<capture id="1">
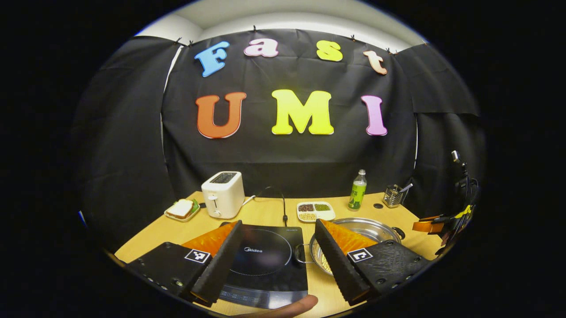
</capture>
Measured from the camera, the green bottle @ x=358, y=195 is 48 cm away.
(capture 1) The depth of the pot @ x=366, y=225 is 34 cm.
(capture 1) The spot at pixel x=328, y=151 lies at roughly 74 cm from the camera.
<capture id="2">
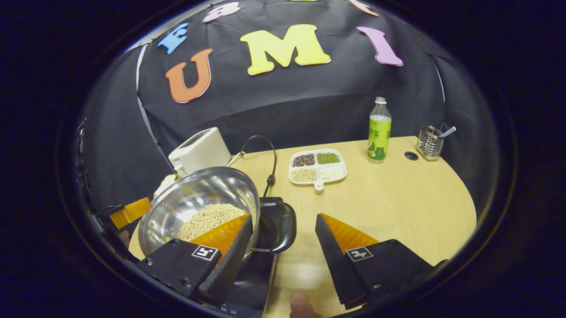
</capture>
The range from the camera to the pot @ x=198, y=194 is 27 cm.
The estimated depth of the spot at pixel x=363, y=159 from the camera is 41 cm.
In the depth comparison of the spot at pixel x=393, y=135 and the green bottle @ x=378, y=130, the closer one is the green bottle @ x=378, y=130.
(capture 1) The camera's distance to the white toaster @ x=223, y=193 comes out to 43 cm.
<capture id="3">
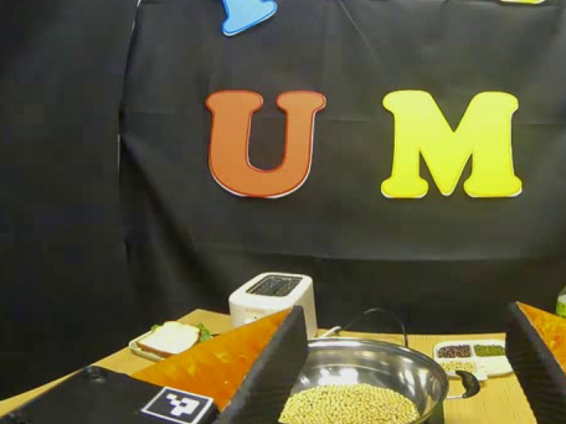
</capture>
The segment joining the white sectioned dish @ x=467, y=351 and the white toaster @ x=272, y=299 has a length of 40 cm.
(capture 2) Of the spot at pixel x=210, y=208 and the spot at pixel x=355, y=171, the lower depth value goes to the spot at pixel x=210, y=208.
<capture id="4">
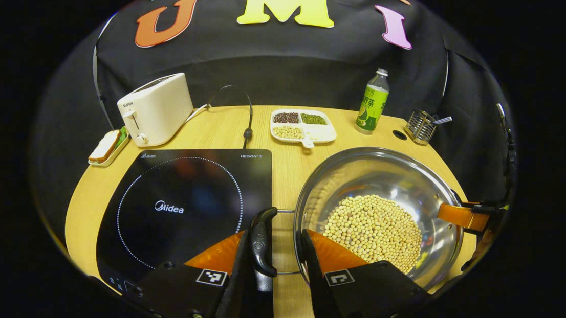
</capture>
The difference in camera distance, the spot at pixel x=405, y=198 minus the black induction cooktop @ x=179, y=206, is 5 cm.
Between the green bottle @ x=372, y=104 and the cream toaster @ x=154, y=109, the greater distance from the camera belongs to the green bottle.
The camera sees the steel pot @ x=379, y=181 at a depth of 23 cm.
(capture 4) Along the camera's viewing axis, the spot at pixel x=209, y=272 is 6 cm out.
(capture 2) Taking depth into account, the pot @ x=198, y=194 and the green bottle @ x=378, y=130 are 48 cm apart.
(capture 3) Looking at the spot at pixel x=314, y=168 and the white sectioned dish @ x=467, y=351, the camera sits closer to the white sectioned dish @ x=467, y=351.
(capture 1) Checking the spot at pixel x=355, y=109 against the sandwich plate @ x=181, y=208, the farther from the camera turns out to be the spot at pixel x=355, y=109.
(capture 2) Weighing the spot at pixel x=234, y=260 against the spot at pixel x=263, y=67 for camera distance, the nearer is the spot at pixel x=234, y=260.
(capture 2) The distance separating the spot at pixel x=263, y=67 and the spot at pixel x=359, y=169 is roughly 58 cm.
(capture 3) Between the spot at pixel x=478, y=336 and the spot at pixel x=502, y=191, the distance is 41 cm.
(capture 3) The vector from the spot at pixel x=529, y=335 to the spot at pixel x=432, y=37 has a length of 99 cm.
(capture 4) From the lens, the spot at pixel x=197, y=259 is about 8 cm away.
